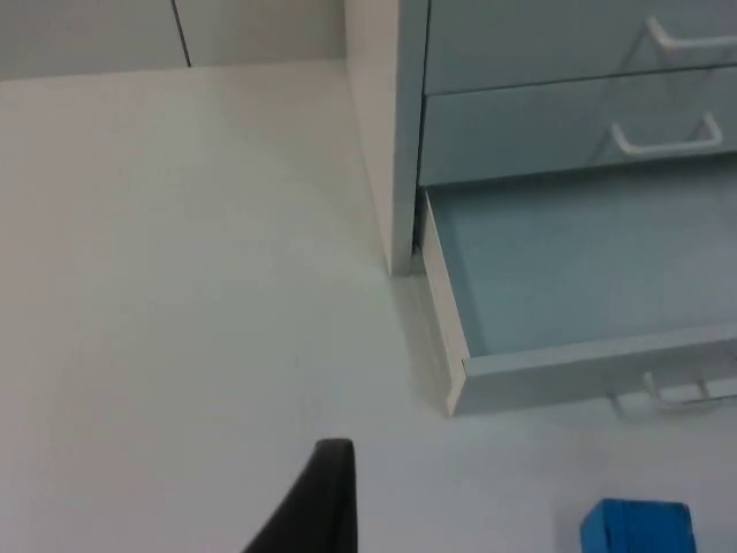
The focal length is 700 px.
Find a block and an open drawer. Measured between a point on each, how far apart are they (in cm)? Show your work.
Block: pixel (636, 528), depth ≈ 38.6 cm
Open drawer: pixel (575, 370), depth ≈ 43.4 cm
Offset in the image plane ≈ 8.2 cm
Depth offset = 43.4 - 38.6 = 4.8 cm
Total distance = √(offset in the image plane² + depth offset²) = √(8.2² + 4.8²) = 9.5 cm
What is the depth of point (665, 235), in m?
0.546
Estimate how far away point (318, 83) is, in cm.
68.4
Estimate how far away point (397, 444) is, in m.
0.466
